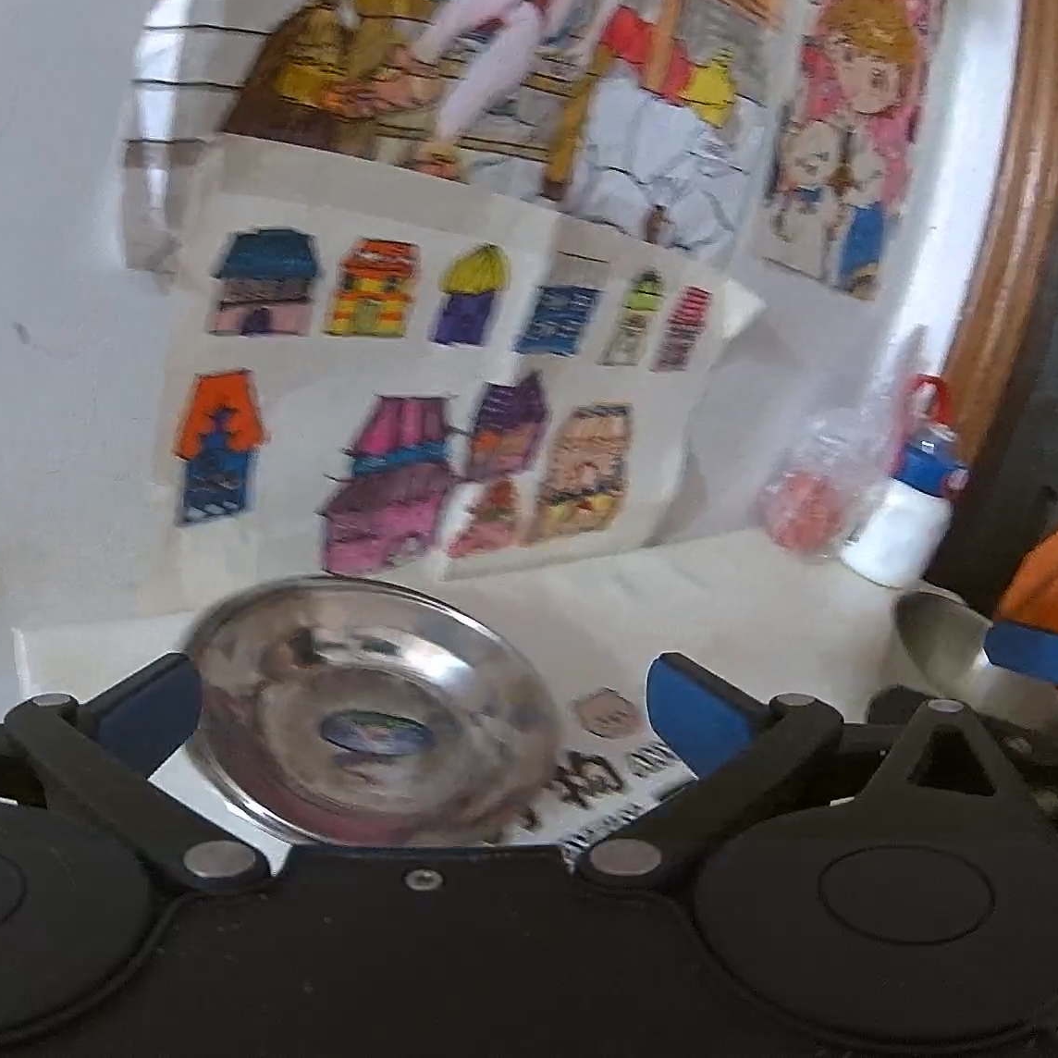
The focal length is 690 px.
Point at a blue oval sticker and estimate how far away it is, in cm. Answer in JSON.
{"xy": [377, 734], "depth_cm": 29.3}
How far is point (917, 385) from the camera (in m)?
0.510
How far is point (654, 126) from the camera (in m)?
0.337
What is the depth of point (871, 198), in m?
0.479
